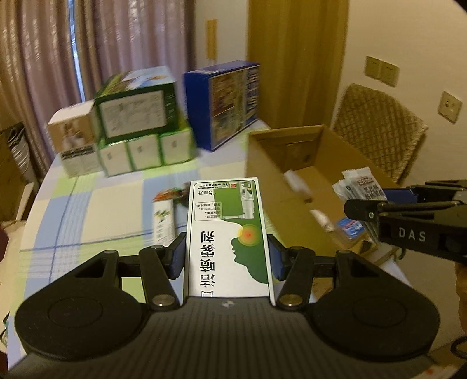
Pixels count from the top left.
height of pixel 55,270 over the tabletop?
Approximately 0.0 inches
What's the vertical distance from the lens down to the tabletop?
Approximately 13.8 inches
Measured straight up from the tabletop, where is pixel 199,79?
Approximately 8.5 inches
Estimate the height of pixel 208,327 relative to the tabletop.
Approximately 11.3 inches
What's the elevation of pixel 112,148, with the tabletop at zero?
Approximately 3.3 inches
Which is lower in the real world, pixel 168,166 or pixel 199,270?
Pixel 168,166
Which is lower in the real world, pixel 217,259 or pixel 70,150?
Pixel 70,150
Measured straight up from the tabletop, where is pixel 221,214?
Approximately 9.2 inches
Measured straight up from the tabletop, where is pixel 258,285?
Approximately 8.9 inches
